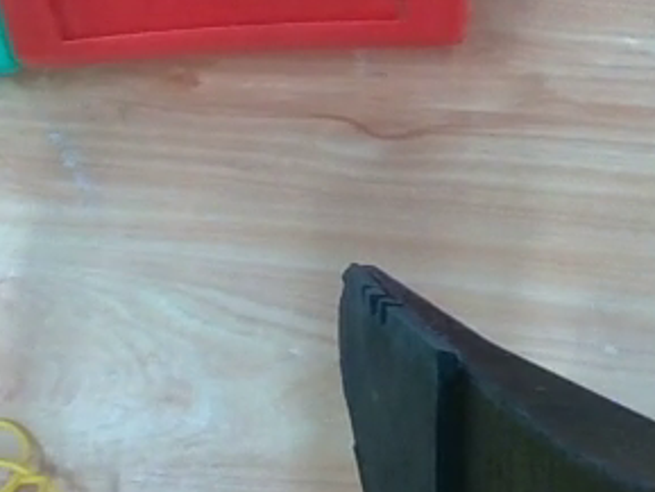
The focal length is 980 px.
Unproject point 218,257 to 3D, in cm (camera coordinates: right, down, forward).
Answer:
(-3.1, 0.3, 27.3)

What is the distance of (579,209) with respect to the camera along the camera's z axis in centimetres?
26.4

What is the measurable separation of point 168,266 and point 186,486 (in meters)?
0.060

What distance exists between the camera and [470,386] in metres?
0.101

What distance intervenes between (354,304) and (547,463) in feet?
0.202

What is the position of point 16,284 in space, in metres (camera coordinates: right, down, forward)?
(-0.092, 0.012, 0.280)

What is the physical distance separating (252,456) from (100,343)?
53mm

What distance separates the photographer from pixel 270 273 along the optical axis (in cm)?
27.1

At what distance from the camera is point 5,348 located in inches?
10.89

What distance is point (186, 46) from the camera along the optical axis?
0.253 metres

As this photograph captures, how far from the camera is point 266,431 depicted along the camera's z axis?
264mm

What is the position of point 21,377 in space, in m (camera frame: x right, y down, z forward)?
(-0.089, 0.039, 0.275)

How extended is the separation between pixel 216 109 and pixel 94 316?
0.227 feet

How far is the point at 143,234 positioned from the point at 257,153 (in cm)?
4.0

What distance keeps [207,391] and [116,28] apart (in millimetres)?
101

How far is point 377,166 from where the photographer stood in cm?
27.2

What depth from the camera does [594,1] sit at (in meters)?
0.272

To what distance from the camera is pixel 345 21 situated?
245 millimetres
